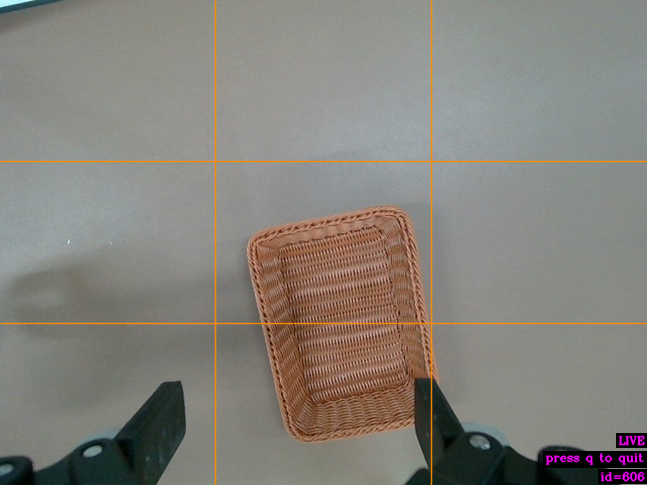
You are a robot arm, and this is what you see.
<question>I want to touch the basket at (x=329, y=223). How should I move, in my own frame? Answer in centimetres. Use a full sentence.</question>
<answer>Reaching the basket at (x=329, y=223) means the fingers travel 1.9 centimetres to the right, 4.1 centimetres up and 41.9 centimetres forward.</answer>
